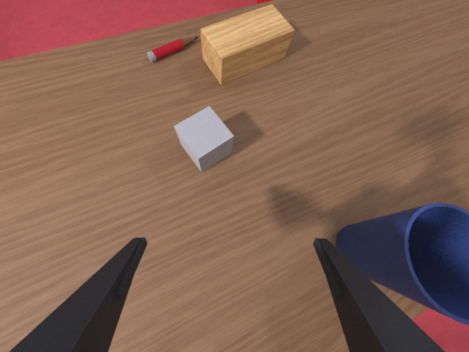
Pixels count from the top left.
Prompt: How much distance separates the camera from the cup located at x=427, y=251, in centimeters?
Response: 18.9 centimeters.

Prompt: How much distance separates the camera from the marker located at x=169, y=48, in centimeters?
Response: 29.1 centimeters.

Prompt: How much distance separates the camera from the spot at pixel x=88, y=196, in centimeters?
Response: 22.8 centimeters.

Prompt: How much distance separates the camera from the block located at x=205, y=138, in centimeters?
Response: 21.1 centimeters.

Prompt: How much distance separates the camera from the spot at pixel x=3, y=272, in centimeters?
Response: 19.8 centimeters.

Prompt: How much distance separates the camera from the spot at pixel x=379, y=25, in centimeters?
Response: 37.0 centimeters.

